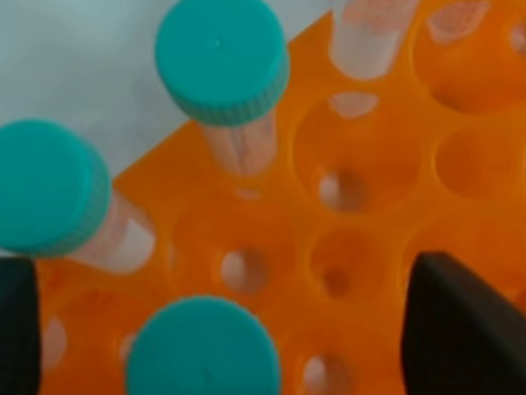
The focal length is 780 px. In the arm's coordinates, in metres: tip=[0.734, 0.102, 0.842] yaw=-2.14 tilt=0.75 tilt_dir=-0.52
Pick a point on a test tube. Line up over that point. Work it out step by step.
Test tube: at (202, 365)
Where the gripper would land: (224, 311)
Offset right in the image ≈ -0.003 m
Offset up in the image ≈ -0.009 m
Image right, in the arm's axes = (cos(yaw), sin(yaw)) = (cos(-2.14), sin(-2.14)) = (-0.539, -0.842)
Image up, in the arm's axes = (-sin(yaw), cos(yaw)) = (0.842, -0.539)
Move = offset right × image right + offset up × image up = -0.003 × (-0.539, -0.842) + (-0.009) × (0.842, -0.539) = (-0.006, 0.007) m
Goal = tip + move = (0.734, 0.102) + (-0.006, 0.007) = (0.728, 0.109) m
Distance to move = √((-0.006)² + 0.007²) = 0.009 m
Already lined up (within 0.02 m)? 0.009 < 0.02, so yes
